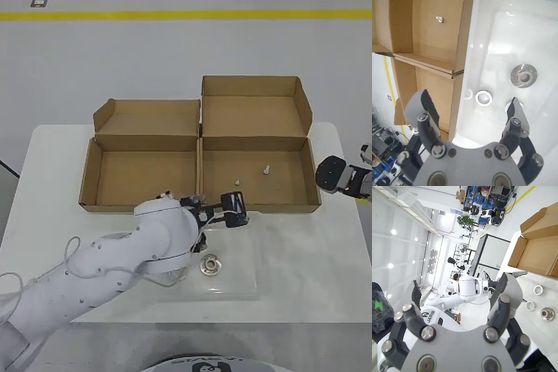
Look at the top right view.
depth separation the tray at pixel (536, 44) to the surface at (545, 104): 0.030 m
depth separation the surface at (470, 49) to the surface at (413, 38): 0.058 m
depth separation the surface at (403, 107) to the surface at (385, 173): 2.140 m
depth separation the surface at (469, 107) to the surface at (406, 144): 2.509 m
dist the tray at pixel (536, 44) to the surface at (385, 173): 4.570 m
